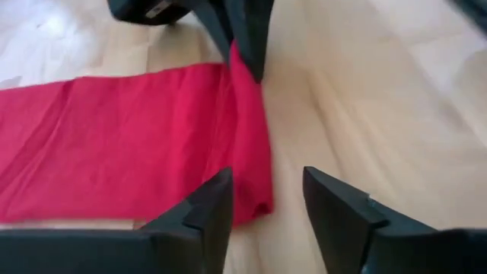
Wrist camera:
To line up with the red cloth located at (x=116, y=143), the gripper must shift left.
